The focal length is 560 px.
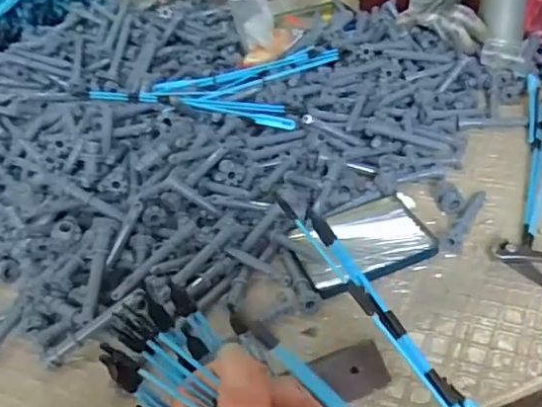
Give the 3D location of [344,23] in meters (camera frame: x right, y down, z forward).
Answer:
(0.110, -0.262, 0.834)

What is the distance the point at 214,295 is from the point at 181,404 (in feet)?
0.81

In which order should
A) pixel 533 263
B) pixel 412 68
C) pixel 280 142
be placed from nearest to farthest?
pixel 533 263 < pixel 280 142 < pixel 412 68

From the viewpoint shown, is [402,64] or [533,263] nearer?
[533,263]

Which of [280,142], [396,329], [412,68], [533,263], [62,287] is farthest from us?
[412,68]

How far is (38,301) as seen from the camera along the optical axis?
1.716ft

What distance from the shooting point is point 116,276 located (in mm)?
540

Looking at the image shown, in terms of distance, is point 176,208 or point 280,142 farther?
point 280,142

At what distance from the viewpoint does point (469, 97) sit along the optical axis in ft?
2.31

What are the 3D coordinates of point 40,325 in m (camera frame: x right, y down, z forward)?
(-0.197, 0.107, 0.510)

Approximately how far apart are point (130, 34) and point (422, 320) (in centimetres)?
57.5

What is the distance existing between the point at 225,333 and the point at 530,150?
0.40 m

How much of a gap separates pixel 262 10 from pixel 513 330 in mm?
547

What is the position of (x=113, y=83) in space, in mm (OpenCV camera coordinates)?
(-206, -158, 799)

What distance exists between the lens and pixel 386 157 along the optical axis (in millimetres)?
619

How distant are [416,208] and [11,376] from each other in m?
0.40

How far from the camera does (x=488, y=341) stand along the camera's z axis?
1.404 feet

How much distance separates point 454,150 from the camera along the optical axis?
628 mm

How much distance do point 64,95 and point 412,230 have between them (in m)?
0.52

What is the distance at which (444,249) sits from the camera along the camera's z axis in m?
0.52

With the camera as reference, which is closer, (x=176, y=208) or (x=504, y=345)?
(x=504, y=345)

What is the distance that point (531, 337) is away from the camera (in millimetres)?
421

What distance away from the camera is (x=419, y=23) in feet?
2.66
